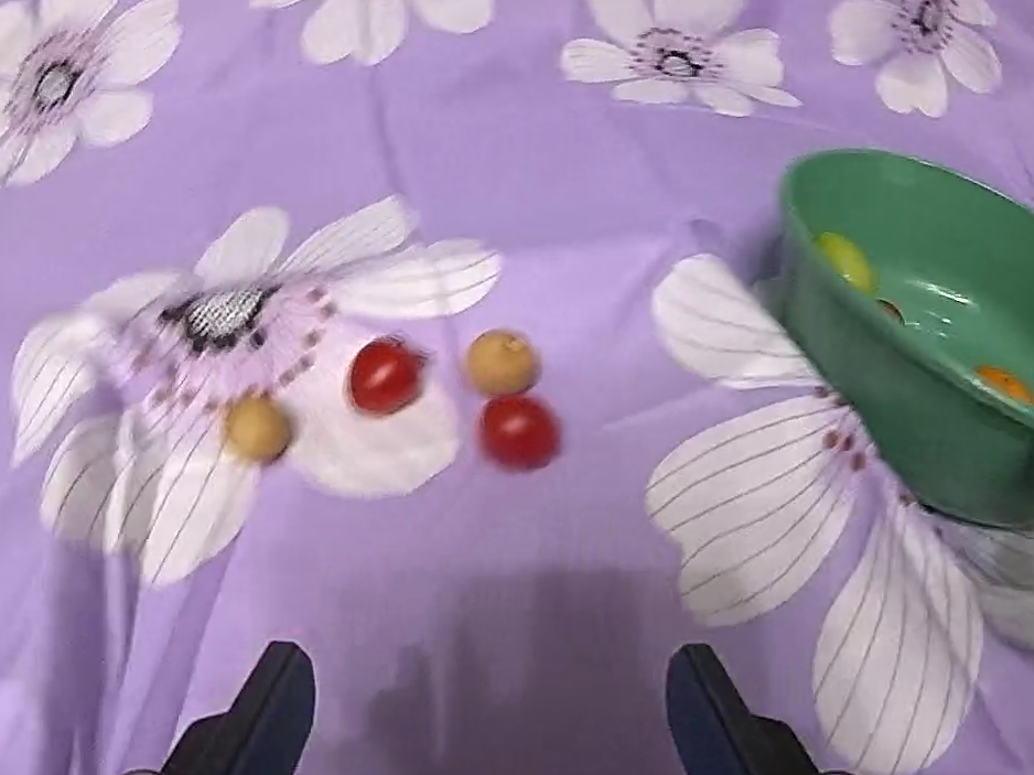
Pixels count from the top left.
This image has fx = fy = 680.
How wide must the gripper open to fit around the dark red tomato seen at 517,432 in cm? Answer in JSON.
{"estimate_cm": 2.8}
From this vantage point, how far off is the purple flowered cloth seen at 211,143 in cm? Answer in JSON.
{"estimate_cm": 42.7}
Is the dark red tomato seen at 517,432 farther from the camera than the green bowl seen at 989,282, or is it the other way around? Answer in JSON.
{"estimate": "green bowl"}
